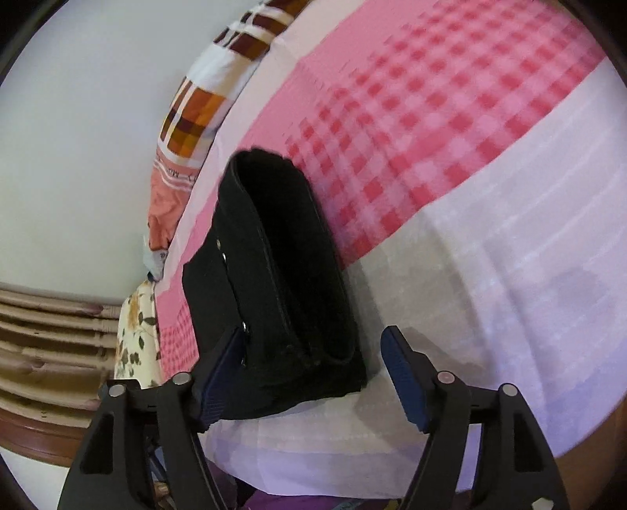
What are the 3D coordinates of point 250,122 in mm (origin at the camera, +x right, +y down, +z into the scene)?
(-97, -228, 329)

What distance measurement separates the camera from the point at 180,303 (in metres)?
0.515

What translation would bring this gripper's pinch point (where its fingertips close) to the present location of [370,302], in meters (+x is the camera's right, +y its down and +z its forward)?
(0.036, -0.014, 0.016)

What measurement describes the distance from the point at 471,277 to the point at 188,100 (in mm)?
591

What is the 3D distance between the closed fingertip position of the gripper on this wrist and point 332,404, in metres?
0.072

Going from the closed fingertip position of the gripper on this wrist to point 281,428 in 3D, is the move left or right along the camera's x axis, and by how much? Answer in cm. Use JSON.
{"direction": "left", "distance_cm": 2.9}

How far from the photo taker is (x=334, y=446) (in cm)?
14.6

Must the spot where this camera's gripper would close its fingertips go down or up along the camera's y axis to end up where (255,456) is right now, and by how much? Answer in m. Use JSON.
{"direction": "down", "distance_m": 0.190}

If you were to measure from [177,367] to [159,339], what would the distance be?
0.324m

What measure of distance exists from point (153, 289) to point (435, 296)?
3.300 ft

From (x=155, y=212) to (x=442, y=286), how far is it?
0.749 m

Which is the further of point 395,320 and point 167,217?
point 167,217

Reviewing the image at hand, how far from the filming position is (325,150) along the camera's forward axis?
0.192 meters

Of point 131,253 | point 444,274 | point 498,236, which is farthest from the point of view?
point 131,253

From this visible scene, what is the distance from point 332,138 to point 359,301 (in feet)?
0.450

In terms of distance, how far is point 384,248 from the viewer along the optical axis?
0.141 meters

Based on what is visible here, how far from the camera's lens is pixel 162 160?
496 mm

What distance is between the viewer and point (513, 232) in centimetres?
8.4

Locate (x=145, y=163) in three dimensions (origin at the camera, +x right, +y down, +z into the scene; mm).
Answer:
(-526, -322, 581)

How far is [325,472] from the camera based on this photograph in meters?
0.145

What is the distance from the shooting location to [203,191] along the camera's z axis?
472 mm

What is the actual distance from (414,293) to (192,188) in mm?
605

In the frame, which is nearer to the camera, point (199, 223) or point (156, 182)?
point (199, 223)

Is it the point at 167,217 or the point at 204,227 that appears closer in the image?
the point at 204,227

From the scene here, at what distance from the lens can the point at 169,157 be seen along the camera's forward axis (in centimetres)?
47.3

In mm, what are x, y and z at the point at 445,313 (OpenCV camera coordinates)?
(70, 25, 110)

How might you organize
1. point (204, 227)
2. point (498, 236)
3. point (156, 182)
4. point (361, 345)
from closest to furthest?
point (498, 236) < point (361, 345) < point (204, 227) < point (156, 182)
